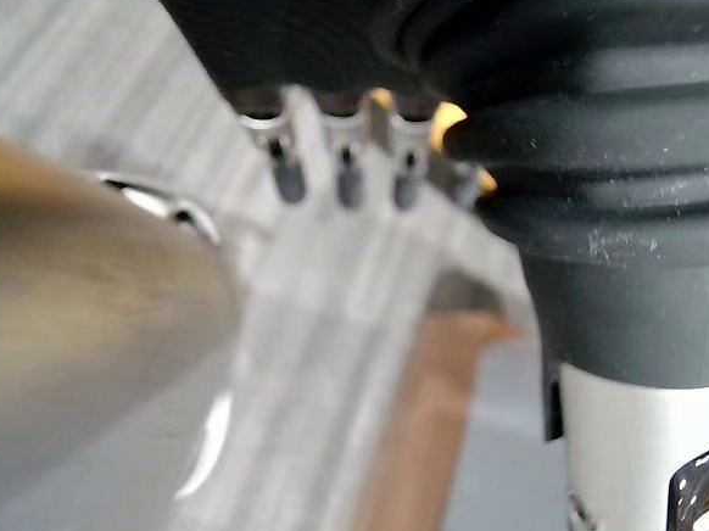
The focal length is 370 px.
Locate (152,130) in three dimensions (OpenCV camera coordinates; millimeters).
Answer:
(-278, -186, 526)

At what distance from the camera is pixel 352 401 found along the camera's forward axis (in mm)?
628

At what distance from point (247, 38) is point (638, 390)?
0.106 meters

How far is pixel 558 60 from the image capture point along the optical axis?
0.048 meters

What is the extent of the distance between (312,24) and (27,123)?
1.854 ft

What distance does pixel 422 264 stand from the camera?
722mm

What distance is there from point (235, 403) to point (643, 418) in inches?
21.96

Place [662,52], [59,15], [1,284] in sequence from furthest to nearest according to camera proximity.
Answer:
[59,15] → [1,284] → [662,52]

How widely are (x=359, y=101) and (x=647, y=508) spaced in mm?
134

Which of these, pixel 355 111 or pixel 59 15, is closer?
pixel 355 111

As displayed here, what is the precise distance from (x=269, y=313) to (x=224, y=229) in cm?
14.4

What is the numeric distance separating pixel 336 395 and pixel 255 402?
135 mm

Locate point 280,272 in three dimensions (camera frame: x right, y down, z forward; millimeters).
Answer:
(-116, 11, 592)

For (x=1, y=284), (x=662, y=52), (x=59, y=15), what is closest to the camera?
(x=662, y=52)

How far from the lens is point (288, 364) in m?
0.583

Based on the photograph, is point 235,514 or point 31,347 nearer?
point 31,347

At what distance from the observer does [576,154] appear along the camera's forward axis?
50 millimetres

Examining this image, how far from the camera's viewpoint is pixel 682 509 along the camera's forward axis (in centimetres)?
6.8

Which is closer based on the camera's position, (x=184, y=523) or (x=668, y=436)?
(x=668, y=436)

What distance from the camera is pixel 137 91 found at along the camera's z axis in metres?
0.523

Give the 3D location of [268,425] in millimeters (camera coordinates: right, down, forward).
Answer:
(-130, 245, 560)

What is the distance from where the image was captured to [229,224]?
562mm

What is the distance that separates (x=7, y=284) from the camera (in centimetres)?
12.1
